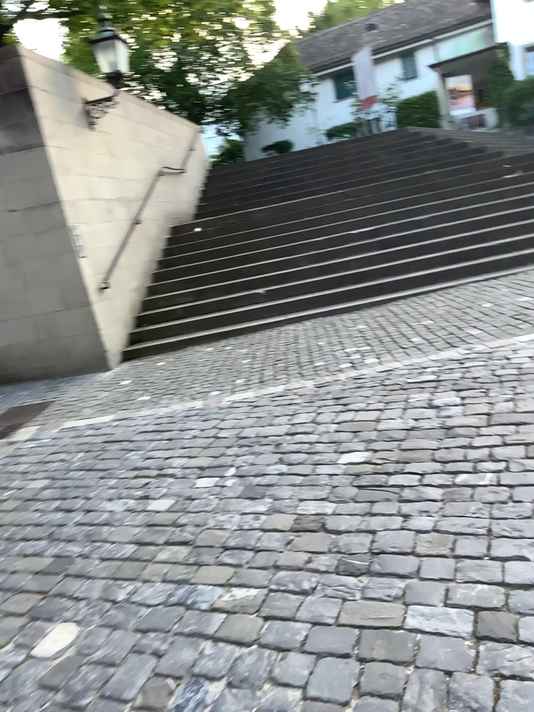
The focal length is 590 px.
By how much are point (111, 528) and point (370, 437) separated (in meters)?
1.44

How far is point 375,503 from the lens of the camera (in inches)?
101

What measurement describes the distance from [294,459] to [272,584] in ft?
3.62

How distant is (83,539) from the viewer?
2855mm

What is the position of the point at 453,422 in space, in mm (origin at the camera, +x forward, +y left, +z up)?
(3205, -1015, -403)

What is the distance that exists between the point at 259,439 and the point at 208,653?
5.97 ft

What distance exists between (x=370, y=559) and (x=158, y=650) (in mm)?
805

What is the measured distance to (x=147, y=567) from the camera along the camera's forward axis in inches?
97.9

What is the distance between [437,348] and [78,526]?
3.00 metres

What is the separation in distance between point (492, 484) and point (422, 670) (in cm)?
105

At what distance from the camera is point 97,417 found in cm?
497

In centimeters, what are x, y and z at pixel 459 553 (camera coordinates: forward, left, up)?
(210, -68, -73)

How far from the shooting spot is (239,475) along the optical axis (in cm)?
320

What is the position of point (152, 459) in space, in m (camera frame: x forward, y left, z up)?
(3.72, 0.71, -0.69)

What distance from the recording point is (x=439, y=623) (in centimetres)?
180

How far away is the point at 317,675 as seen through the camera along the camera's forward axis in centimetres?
172

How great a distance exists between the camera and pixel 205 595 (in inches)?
87.1

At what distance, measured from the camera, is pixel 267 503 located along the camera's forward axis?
282 cm
